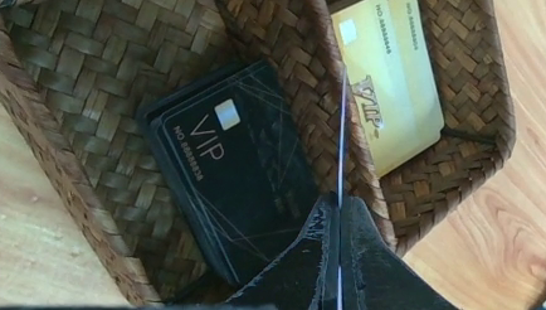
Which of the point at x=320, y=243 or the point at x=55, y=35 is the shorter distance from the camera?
the point at x=320, y=243

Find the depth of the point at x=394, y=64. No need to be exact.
11 inches

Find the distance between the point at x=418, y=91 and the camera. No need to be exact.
11 inches

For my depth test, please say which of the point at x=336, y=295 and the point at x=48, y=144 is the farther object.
the point at x=48, y=144

